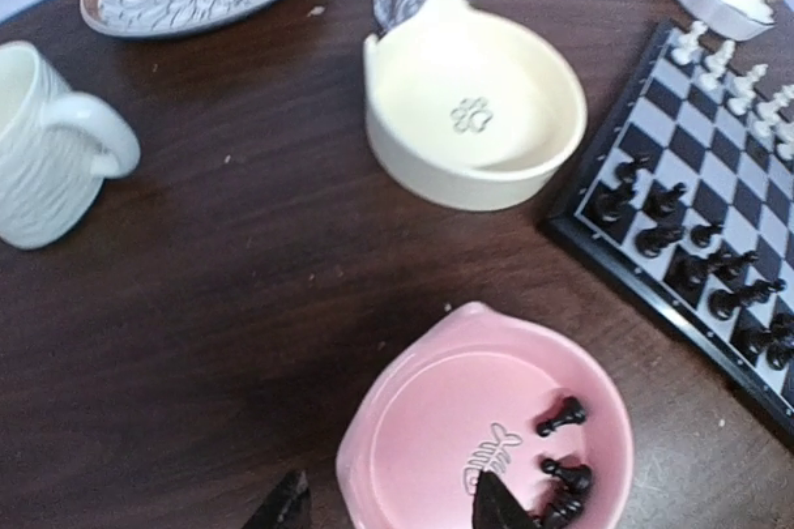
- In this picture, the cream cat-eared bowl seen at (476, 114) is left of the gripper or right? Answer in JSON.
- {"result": "right"}
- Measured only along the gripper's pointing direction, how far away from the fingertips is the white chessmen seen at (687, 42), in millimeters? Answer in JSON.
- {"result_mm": 282}
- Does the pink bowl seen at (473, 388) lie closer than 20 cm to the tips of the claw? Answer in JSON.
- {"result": true}
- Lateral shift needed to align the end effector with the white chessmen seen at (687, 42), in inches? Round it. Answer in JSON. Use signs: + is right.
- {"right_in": 10}
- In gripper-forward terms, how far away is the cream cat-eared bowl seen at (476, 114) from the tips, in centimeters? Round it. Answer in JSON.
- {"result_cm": 21}
